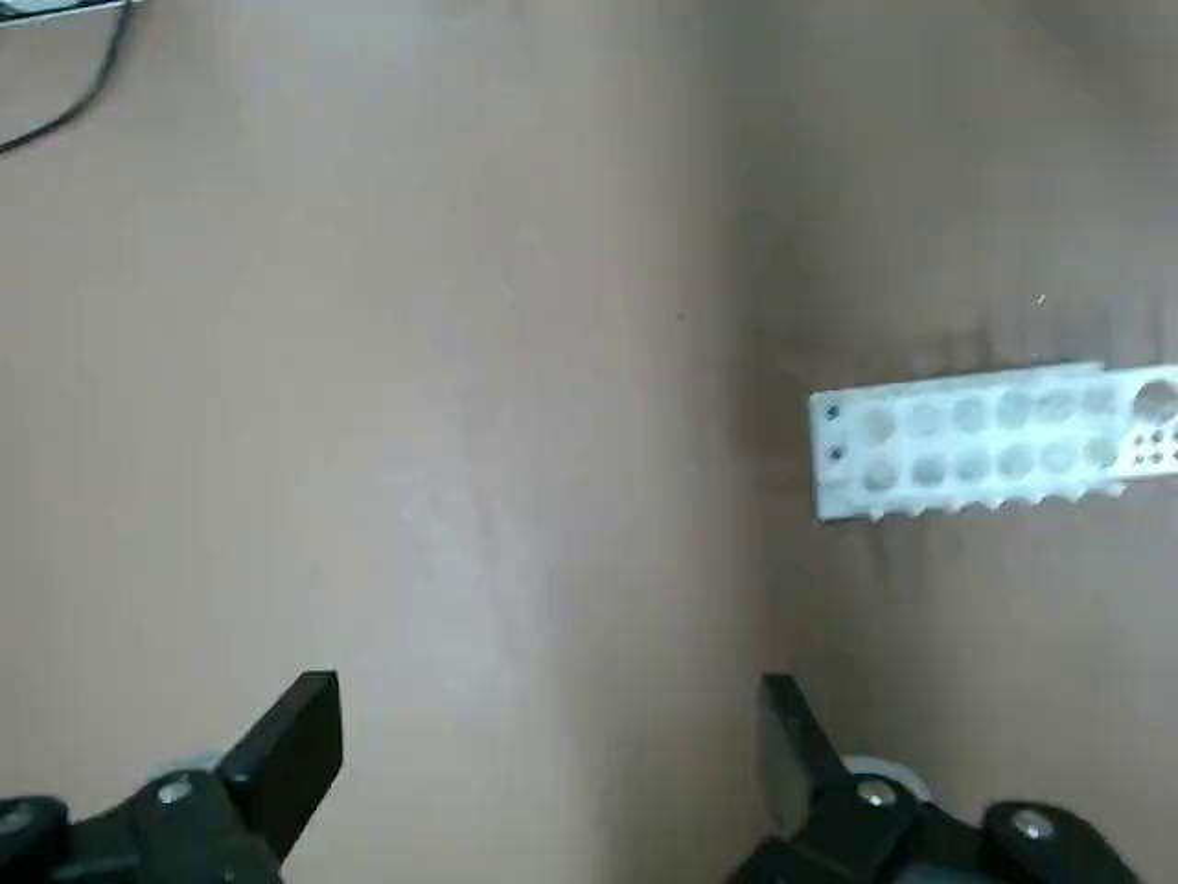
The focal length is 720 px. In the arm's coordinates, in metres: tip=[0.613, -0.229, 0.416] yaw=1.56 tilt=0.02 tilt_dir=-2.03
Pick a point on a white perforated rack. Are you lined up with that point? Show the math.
White perforated rack: pixel (1070, 431)
Spot straight below the gripper: (602, 454)
Gap right in the image ≈ 0.308 m
Gap up in the image ≈ 0.027 m
Image right, in the arm's axes = (cos(yaw), sin(yaw)) = (cos(1.56), sin(1.56)) = (0.011, 1.000)
Image up, in the arm's axes = (-sin(yaw), cos(yaw)) = (-1.000, 0.011)
Move = gap right × image right + gap up × image up = 0.308 × (0.011, 1.000) + 0.027 × (-1.000, 0.011) = (-0.024, 0.308) m
New position = tip + move = (0.613, -0.229) + (-0.024, 0.308) = (0.589, 0.079) m
Distance to move = √((-0.024)² + 0.308²) = 0.309 m
Lined up (within 0.02 m)? 0.309 ≥ 0.02, so no
